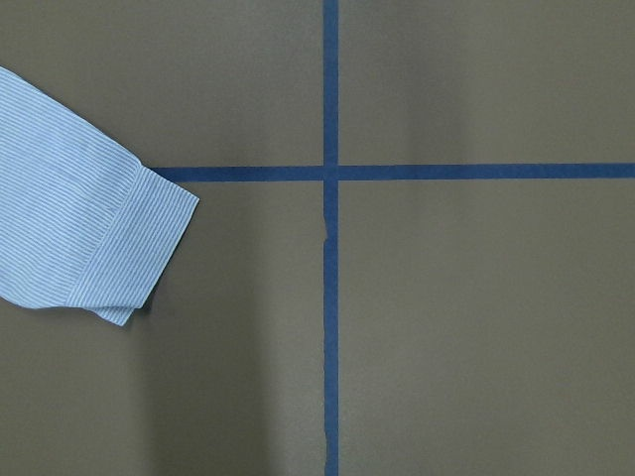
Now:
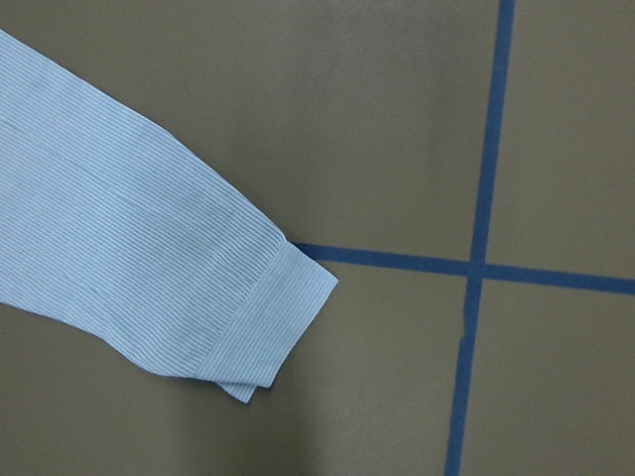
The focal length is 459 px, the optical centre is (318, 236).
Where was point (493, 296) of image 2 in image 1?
[349, 195]
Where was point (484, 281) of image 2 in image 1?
[339, 182]
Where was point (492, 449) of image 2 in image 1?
[367, 343]
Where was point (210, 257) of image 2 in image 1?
[71, 190]
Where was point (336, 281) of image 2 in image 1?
[197, 199]
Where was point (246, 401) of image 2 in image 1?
[122, 324]
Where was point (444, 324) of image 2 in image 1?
[306, 229]
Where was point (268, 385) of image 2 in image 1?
[140, 305]
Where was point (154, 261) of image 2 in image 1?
[17, 201]
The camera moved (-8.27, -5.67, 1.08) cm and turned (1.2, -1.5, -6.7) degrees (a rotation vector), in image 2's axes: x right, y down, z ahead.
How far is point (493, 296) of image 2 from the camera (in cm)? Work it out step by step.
In image 1: (349, 195)
Lens distortion: small
Without the rotation = (349, 195) rotated by (-1.2, 1.5, 6.7) degrees = (365, 209)
Shift in x = 365 - 493 = -128 px
Pixels from centre = 365 - 318 = 47 px
Depth = (focal length * move right - pixels from centre * move ahead) / shift = (459 * (-8.27) - 47 * 1.08) / (-128) = (-3795.93 - 50.76) / (-128) = -3846.69 / (-128) = 30.1 cm
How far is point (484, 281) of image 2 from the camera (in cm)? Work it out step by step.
In image 1: (339, 182)
Lens distortion: small
Without the rotation = (339, 182) rotated by (-1.2, 1.5, 6.7) degrees = (357, 195)
Shift in x = 357 - 484 = -127 px
Pixels from centre = 357 - 318 = 39 px
Depth = (focal length * move right - pixels from centre * move ahead) / shift = (459 * (-8.27) - 39 * 1.08) / (-127) = (-3795.93 - 42.12) / (-127) = -3838.05 / (-127) = 30.2 cm
